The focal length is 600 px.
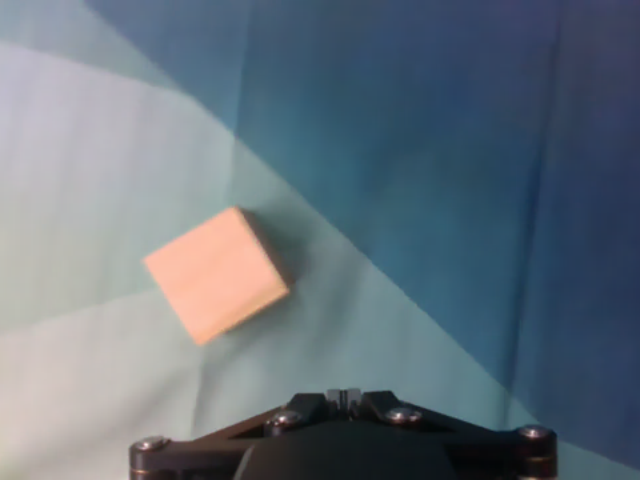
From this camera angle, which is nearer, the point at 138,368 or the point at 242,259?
the point at 242,259

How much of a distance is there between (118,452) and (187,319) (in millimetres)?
123

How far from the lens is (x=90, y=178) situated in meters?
0.396

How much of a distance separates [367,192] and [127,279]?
0.164 m

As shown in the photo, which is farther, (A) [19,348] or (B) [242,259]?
(A) [19,348]

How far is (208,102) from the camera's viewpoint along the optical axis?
0.395 metres

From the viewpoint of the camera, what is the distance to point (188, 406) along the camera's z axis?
39.5 centimetres

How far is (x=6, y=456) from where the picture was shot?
39.7 cm

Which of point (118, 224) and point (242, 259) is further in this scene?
point (118, 224)

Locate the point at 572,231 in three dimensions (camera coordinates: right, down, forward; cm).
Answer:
(16.7, -0.6, 39.1)

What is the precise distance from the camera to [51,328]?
39.6cm

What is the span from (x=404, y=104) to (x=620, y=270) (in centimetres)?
18.0

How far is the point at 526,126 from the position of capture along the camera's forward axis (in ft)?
1.286

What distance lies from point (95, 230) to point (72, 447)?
0.456ft

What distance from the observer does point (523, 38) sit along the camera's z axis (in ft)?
1.287

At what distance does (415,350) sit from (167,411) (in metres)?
0.165

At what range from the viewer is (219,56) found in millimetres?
395

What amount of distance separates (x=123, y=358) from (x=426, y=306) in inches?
7.79

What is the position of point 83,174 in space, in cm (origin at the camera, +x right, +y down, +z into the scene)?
(-15.1, -4.2, 39.6)

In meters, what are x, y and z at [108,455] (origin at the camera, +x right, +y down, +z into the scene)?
(-0.134, 0.137, 0.396)

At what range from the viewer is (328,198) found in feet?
1.293
